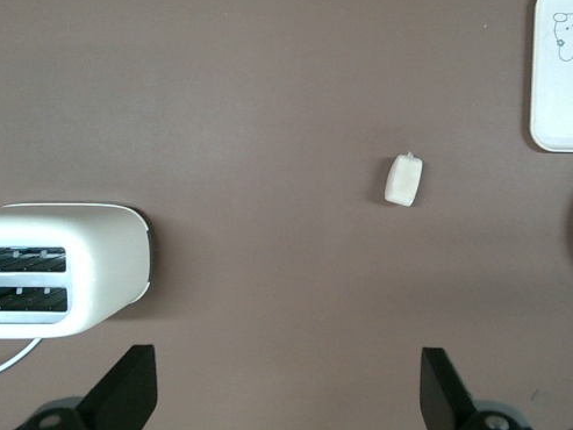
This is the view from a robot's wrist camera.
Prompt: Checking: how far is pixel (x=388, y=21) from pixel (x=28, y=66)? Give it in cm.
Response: 48.8 centimetres.

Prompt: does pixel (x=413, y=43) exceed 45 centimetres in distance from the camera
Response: Yes.

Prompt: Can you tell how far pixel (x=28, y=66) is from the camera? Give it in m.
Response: 0.621 metres.

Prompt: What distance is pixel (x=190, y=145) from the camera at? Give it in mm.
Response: 615 millimetres.

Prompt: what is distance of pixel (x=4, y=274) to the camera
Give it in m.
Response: 0.502 metres.

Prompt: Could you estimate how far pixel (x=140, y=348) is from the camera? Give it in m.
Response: 0.150 metres.

